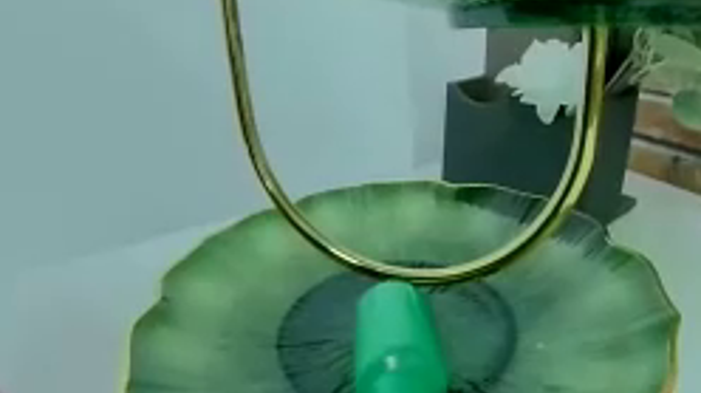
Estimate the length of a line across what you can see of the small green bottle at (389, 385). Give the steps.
Actual size ≈ 3.3 cm
Endpoints: (354, 385), (448, 385)
Size in pixels = 448 - 354 = 94 px
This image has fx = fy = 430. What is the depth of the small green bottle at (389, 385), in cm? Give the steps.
Distance = focal length × actual size / size in pixels = 430 × 3.3 / 94 = 15.1 cm
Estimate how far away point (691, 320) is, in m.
0.208
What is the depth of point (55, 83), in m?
0.514
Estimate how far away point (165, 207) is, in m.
0.633
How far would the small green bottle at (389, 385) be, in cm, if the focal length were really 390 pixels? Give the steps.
Distance = focal length × actual size / size in pixels = 390 × 3.3 / 94 = 13.7 cm
